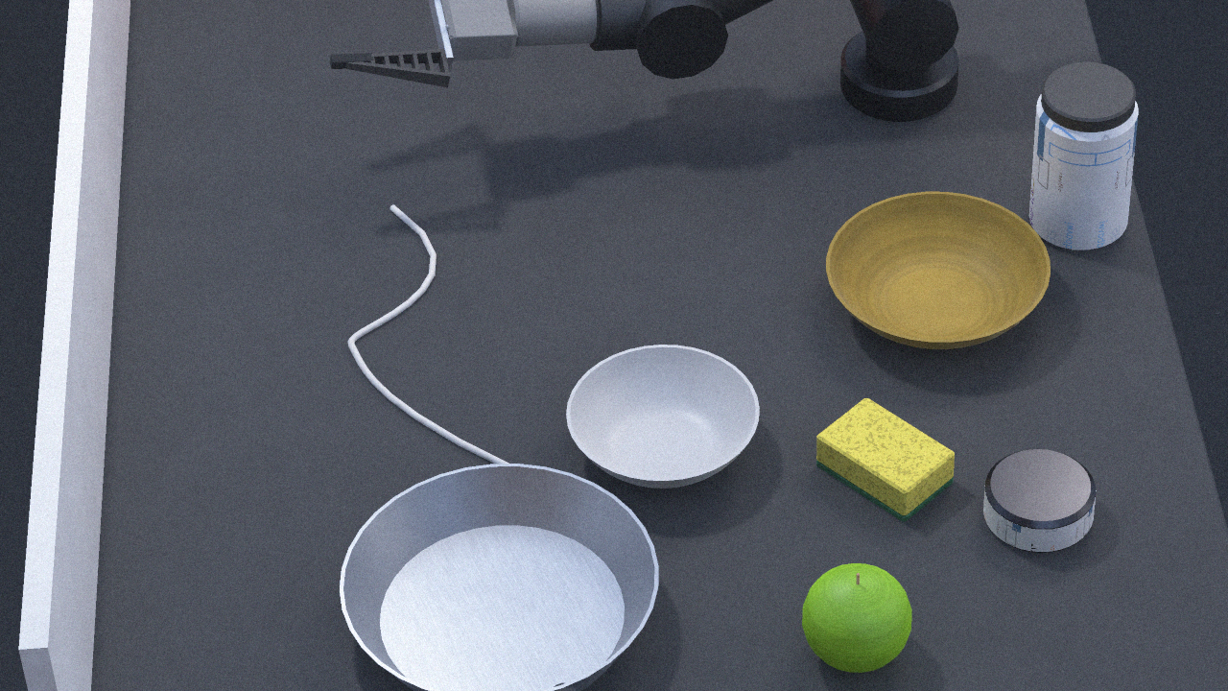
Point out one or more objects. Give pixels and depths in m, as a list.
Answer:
- sponge (885,459): 2.665 m
- pan (499,581): 2.627 m

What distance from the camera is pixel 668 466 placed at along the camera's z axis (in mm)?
2710

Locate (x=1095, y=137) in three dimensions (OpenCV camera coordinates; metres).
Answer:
(0.392, -0.169, 2.793)

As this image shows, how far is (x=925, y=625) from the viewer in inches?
101.81

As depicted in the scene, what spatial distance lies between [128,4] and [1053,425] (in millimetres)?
974

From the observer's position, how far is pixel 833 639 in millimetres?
2511

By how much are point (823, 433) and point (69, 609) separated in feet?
1.99

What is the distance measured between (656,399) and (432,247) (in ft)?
0.89

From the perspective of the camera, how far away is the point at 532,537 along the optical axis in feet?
8.72

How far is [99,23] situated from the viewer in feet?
9.56

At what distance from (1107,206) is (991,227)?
0.10 meters

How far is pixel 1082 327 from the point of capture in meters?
2.81

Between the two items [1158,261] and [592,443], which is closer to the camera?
[592,443]

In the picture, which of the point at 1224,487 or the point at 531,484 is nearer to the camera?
the point at 531,484

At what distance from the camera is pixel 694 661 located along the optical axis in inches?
101.07

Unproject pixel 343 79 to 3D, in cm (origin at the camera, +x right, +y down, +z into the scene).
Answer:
(-24.2, -23.9, 307.9)

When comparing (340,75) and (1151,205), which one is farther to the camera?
(1151,205)

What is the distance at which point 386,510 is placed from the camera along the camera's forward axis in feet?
8.63
